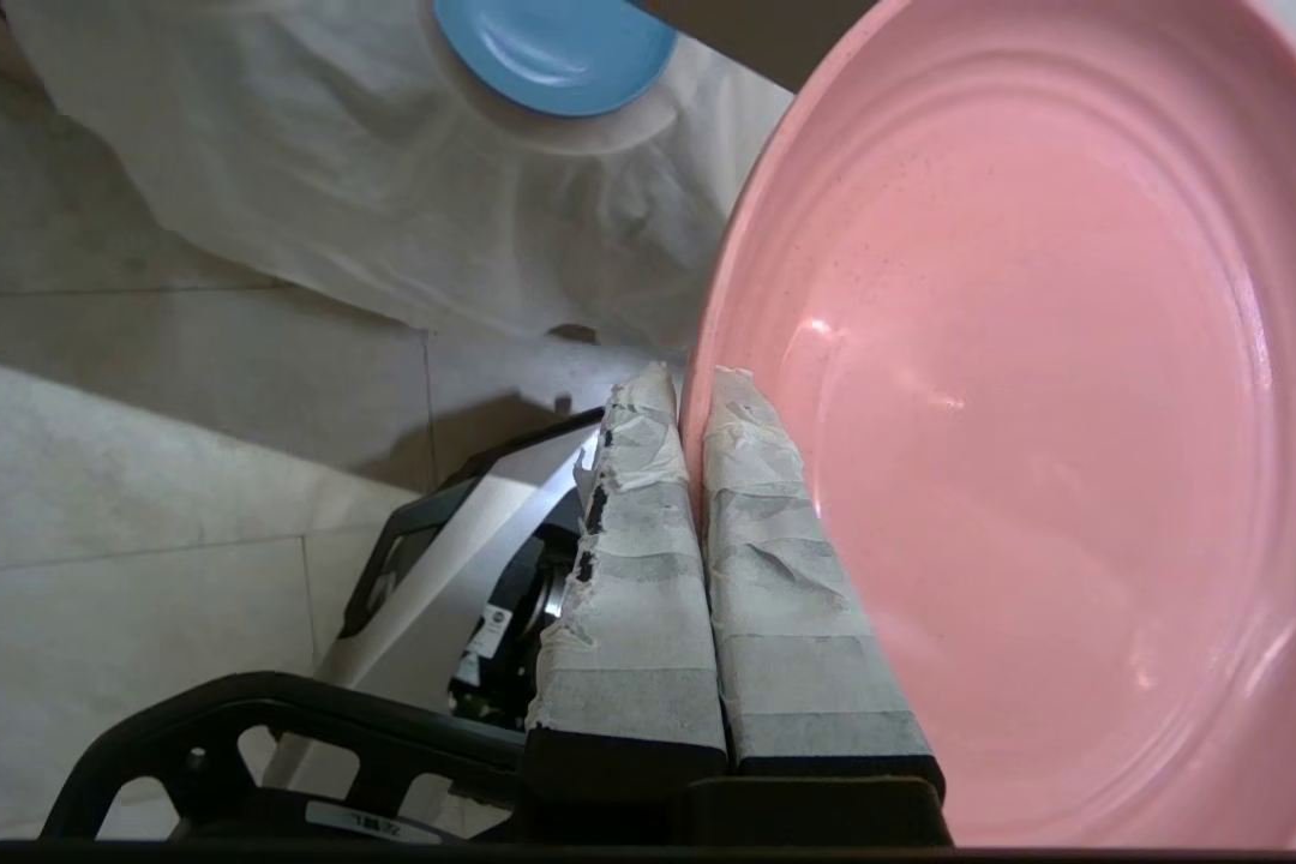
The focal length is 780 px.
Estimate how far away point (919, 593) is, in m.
0.167
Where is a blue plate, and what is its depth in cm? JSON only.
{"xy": [556, 48], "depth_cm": 58.2}
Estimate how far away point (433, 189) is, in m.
0.639
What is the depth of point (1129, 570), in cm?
18.0
